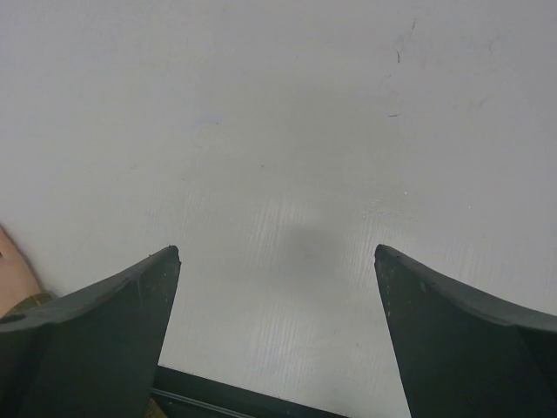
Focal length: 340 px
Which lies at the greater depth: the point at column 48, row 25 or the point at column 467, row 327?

the point at column 48, row 25

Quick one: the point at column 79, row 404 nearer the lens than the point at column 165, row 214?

yes

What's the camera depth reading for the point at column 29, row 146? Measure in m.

roughly 0.438 m

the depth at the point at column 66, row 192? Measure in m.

roughly 0.429 m

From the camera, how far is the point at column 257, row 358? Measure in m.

roughly 0.393 m

